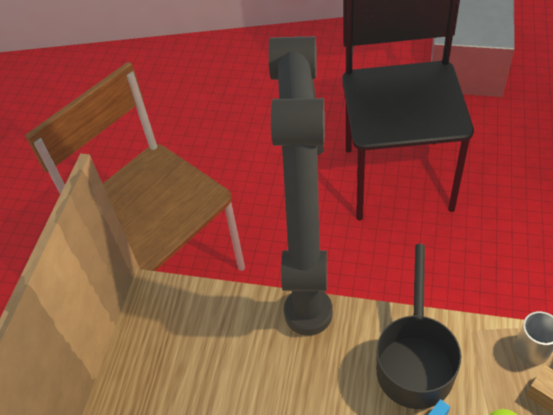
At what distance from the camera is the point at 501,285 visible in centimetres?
260.4

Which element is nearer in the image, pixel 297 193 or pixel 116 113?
pixel 297 193

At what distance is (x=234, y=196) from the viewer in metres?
2.972

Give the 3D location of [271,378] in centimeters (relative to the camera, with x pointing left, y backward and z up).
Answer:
(1.2, -149.1, -37.1)

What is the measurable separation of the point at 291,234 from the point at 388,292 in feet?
4.470

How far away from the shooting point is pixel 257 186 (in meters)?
2.995

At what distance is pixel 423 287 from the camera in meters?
1.481

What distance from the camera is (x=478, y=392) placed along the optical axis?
4.711 ft

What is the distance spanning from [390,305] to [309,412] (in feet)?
1.027

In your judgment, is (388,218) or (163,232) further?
(388,218)

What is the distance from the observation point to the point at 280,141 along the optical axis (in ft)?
3.999

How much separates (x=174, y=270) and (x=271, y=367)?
52.00 inches

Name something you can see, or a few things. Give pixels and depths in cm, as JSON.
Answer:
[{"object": "pot", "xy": [417, 353], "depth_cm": 149.5}, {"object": "mug", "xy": [540, 332], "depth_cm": 148.4}]

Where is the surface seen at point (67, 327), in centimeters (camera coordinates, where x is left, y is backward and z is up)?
(41.6, -136.0, -23.8)

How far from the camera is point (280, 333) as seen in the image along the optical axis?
1.556 meters

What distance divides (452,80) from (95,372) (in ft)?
5.829

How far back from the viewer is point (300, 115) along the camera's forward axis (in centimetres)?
119.6

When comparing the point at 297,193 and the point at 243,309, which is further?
the point at 243,309
